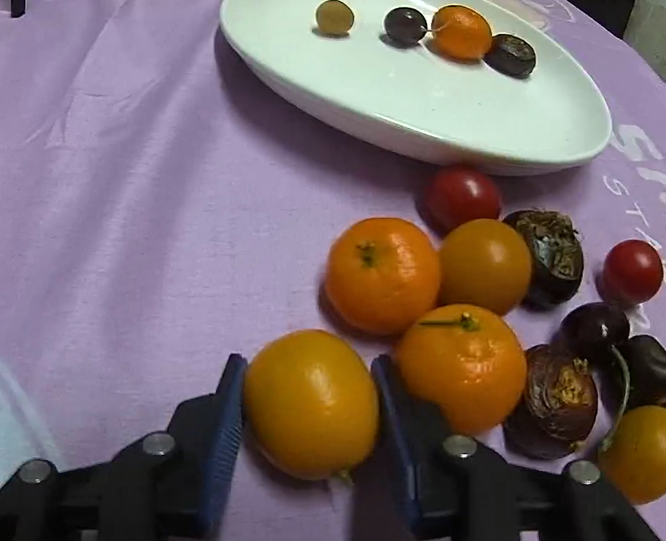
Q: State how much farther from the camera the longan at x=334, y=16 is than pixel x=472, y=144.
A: 8.4 centimetres
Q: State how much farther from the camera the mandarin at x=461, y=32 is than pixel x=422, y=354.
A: 13.7 centimetres
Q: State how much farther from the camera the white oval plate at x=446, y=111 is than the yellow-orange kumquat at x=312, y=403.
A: 12.7 centimetres
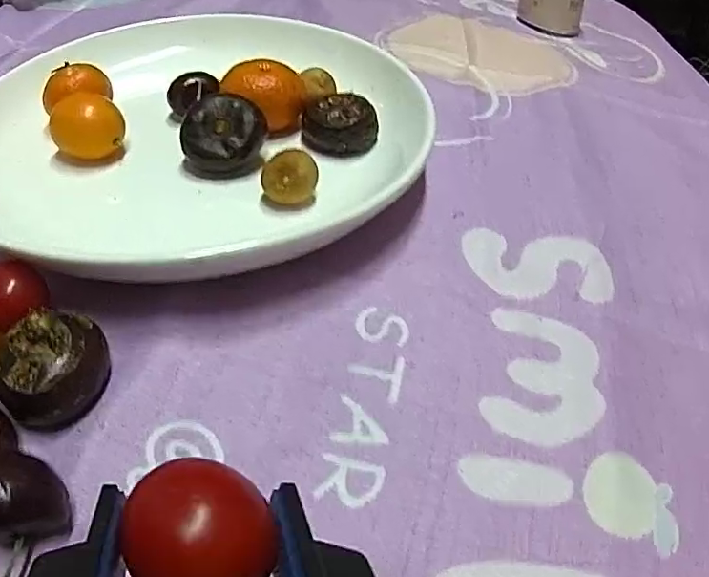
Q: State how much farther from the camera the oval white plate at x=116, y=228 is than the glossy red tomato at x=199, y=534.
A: 14.9 centimetres
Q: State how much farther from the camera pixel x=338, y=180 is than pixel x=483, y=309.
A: 4.3 centimetres
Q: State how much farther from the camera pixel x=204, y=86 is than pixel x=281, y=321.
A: 7.8 centimetres
